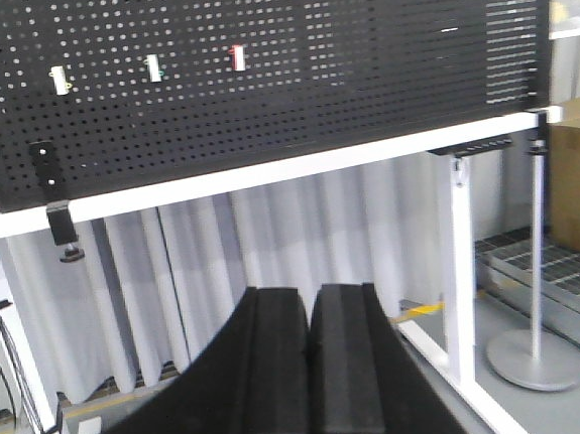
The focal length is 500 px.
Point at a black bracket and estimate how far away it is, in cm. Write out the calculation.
Position in the image: (42, 151)
Endpoints: (39, 142), (73, 261)
Span in the image = √((73 - 39)² + (261 - 142)²) = 124 px
Real span ≈ 18.1 cm
Depth = focal length · real span / span in the image = 500 · 18.1 / 124 = 73.0 cm
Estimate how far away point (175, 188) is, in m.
0.77
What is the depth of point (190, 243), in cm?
151.0
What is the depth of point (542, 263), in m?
1.70
